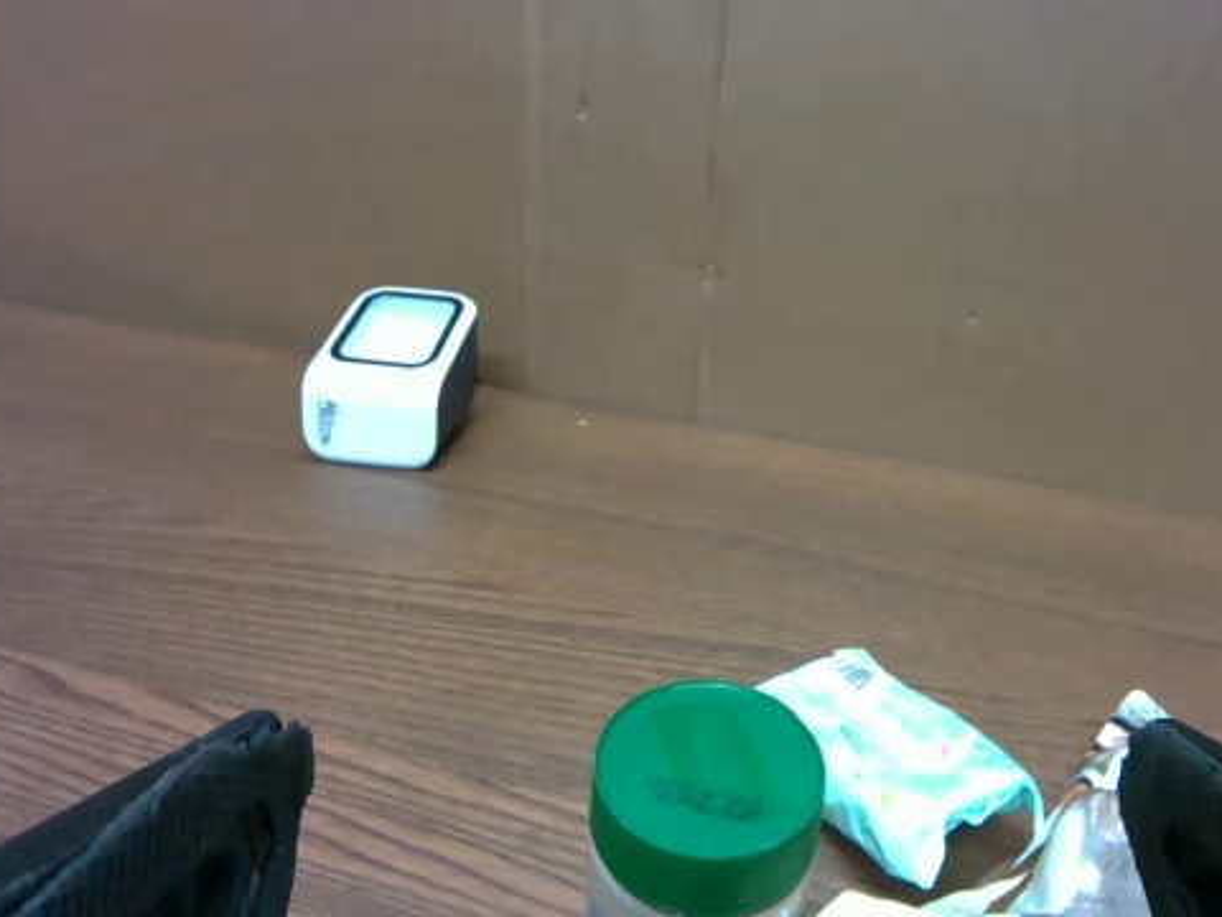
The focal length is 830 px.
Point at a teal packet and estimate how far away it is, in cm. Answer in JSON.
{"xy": [902, 755], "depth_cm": 32.0}
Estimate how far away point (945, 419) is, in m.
0.606
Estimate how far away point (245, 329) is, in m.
0.742
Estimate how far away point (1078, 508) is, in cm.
58.0
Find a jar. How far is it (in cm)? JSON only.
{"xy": [711, 796], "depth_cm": 21.8}
